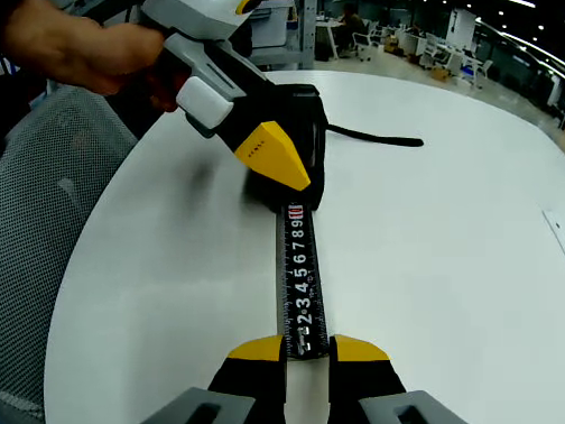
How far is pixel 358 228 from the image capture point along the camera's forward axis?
0.592 feet

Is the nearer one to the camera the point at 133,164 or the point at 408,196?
the point at 408,196

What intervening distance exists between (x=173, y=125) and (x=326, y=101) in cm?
24.7

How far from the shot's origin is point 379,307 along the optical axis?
0.450ft

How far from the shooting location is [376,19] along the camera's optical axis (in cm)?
359.9

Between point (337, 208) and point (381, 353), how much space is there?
13.3cm

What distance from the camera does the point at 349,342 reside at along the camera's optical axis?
0.089 metres

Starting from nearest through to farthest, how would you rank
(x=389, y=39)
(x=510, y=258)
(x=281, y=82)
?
(x=510, y=258)
(x=281, y=82)
(x=389, y=39)

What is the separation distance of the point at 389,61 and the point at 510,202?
176.54 inches

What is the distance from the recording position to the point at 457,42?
2.877 metres

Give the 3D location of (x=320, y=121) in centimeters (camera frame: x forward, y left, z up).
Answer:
(15.8, -2.5, 6.4)

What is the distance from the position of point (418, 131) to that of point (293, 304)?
0.301 metres

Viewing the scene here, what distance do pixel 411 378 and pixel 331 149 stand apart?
229mm

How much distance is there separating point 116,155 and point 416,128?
446mm

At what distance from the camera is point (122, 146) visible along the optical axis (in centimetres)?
29.5

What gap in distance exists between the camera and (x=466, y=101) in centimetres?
42.8

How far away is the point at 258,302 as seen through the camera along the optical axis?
14.6cm

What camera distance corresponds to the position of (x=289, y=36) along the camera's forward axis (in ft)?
3.626

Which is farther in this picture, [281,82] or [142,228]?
[281,82]

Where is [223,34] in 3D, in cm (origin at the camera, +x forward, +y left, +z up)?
(16.1, 5.6, 15.5)

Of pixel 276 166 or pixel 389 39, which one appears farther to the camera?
pixel 389 39

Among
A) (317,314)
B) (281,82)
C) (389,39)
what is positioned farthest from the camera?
(389,39)

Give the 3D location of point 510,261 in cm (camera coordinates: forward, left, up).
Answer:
(14.3, -21.5, -4.7)
